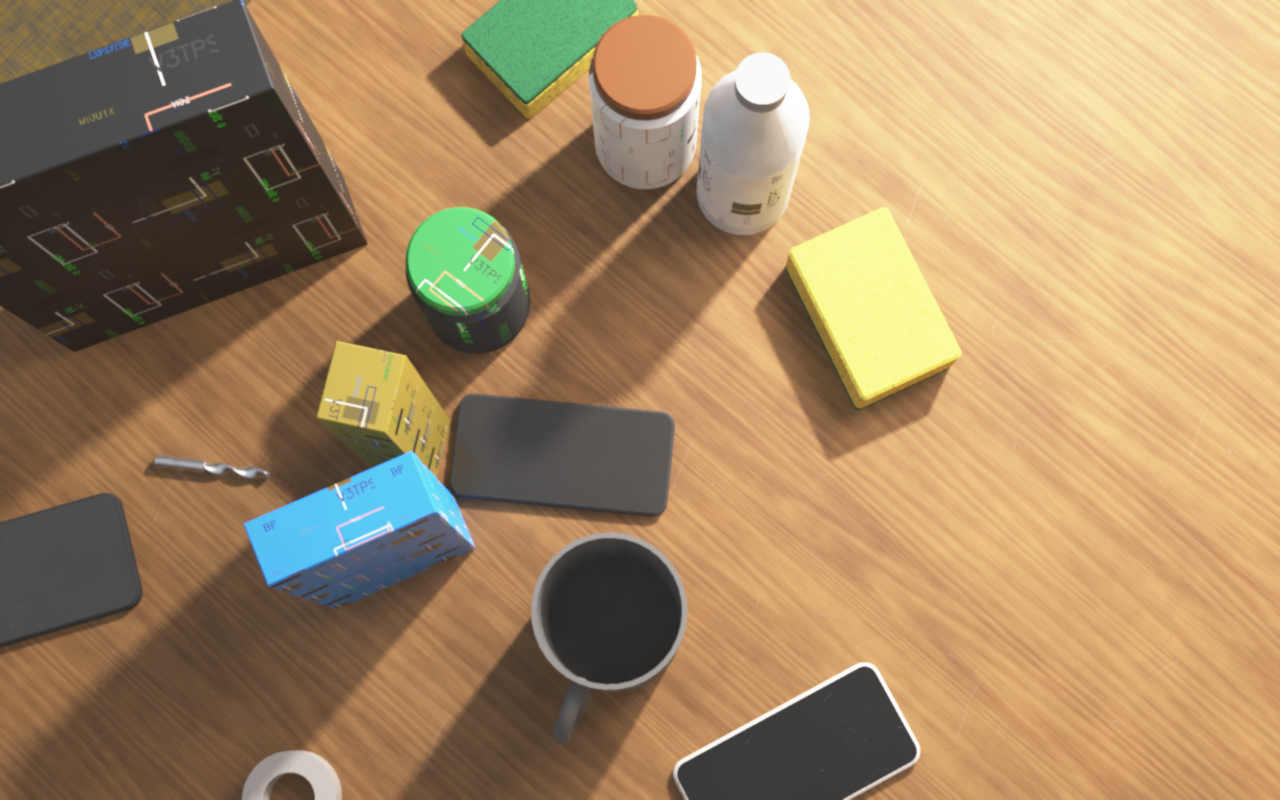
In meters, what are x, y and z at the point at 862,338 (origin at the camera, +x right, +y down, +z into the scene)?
(0.141, -0.039, 1.023)

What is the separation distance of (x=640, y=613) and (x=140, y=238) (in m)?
0.379

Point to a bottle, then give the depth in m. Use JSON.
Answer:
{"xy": [751, 146], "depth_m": 0.930}

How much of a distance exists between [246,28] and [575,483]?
1.193 ft

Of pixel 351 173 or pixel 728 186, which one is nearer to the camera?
pixel 728 186

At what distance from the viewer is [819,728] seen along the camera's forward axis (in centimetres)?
100.7

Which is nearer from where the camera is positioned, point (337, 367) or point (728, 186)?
point (337, 367)

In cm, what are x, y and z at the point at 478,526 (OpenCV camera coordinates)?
(-10.4, 8.1, 104.1)

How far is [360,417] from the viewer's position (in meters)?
0.855

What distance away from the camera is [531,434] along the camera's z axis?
3.424ft

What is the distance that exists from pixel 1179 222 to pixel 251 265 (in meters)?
0.610

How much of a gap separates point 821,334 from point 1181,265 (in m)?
0.246

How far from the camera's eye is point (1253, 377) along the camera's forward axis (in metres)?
1.056

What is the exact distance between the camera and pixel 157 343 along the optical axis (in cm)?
106.5

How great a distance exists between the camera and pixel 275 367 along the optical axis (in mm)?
1062

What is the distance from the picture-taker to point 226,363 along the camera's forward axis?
41.82 inches

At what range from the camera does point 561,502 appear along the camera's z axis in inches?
40.75

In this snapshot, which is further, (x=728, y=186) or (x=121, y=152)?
(x=728, y=186)

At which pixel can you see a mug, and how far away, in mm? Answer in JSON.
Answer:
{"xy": [607, 618], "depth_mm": 1025}
